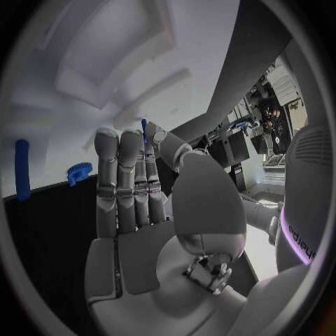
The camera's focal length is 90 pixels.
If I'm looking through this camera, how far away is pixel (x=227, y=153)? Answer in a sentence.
Pixel (x=227, y=153) lies at roughly 107.2 centimeters from the camera.
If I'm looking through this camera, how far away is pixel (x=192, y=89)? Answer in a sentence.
Pixel (x=192, y=89) lies at roughly 11.6 centimeters from the camera.
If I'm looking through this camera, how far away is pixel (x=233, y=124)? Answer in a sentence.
Pixel (x=233, y=124) lies at roughly 92.0 centimeters from the camera.
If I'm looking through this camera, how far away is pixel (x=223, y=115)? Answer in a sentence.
Pixel (x=223, y=115) lies at roughly 32.4 centimeters from the camera.
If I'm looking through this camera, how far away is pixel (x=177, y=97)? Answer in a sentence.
Pixel (x=177, y=97) lies at roughly 11.8 centimeters from the camera.
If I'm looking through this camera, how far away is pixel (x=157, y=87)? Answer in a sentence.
Pixel (x=157, y=87) lies at roughly 9.0 centimeters from the camera.
